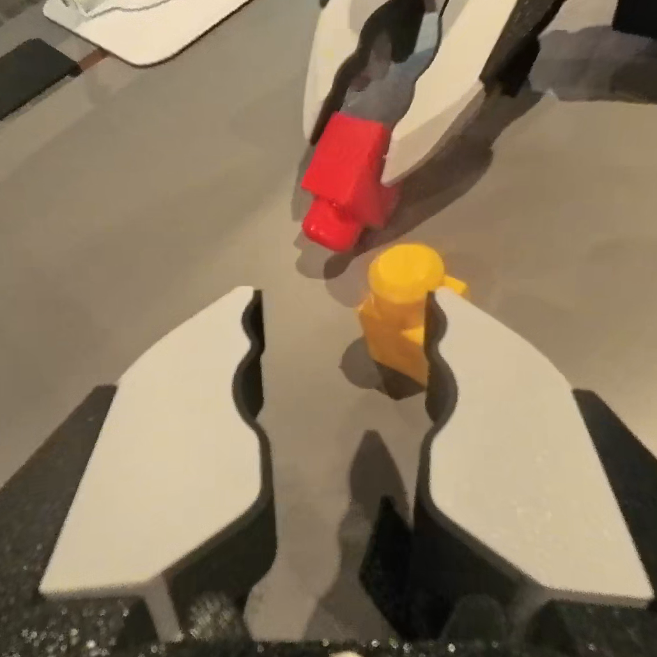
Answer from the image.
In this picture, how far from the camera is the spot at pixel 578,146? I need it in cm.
~26.5 centimetres
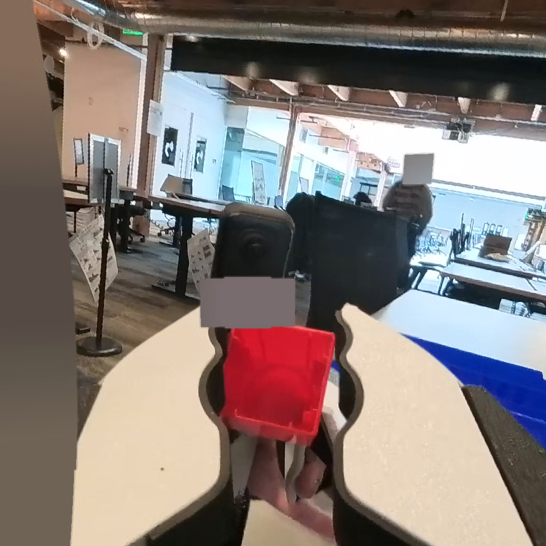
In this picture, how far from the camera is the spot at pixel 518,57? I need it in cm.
~464.0 centimetres
